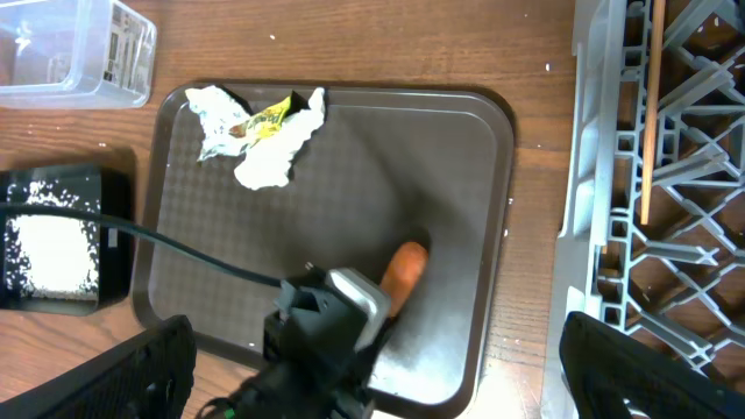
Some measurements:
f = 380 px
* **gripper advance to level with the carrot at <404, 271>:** 0.205 m
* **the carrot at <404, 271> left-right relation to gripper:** right
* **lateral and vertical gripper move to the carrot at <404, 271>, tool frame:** right by 0.030 m, down by 0.116 m
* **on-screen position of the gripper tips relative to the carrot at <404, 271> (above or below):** below
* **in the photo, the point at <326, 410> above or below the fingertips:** below
